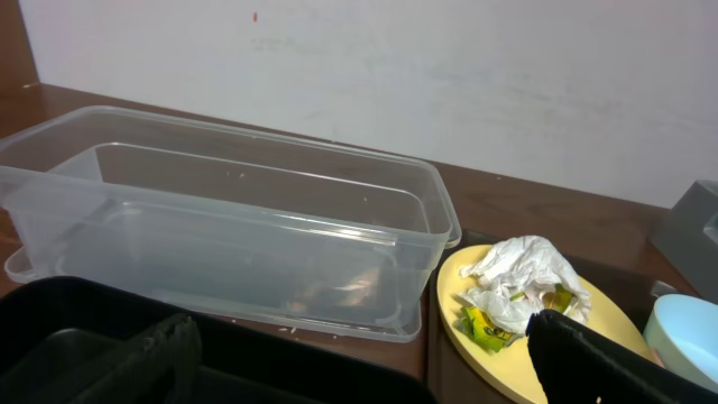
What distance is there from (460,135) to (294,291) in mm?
413

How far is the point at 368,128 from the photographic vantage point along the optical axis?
0.590 m

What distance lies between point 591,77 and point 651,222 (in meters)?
0.251

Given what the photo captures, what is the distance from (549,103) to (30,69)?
0.814 metres

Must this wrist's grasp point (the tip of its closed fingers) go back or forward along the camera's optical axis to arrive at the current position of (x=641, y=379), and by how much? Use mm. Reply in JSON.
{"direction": "back", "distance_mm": 34}

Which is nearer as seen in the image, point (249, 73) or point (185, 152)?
point (185, 152)

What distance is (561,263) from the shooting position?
1.110 ft

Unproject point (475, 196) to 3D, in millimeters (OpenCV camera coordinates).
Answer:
(165, -9, 530)

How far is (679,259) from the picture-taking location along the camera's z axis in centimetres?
46.7

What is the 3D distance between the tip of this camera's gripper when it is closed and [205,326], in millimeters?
173

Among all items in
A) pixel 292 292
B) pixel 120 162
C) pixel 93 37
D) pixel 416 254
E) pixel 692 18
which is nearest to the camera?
pixel 416 254

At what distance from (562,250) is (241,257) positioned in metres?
0.388

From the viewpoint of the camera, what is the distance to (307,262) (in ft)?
0.858

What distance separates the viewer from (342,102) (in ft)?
1.875

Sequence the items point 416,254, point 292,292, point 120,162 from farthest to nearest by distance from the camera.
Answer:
point 120,162 → point 292,292 → point 416,254

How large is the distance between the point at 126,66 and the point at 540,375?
2.226 feet

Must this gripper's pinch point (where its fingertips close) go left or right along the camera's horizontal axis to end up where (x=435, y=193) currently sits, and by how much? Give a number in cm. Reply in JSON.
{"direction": "right", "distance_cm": 6.4}

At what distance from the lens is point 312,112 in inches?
22.93

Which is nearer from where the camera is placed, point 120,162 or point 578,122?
point 120,162

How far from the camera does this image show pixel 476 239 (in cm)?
43.3

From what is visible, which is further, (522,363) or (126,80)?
(126,80)

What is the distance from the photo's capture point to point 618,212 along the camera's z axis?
1.911ft

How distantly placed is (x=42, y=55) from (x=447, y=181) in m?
0.659

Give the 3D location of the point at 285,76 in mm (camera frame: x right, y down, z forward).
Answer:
(-117, -193, 556)

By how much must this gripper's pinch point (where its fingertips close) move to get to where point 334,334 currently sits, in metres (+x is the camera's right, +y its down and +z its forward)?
(-0.020, 0.069, 0.189)

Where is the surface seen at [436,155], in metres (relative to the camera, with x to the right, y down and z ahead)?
(0.125, -0.079, 0.607)

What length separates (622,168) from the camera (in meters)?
0.601
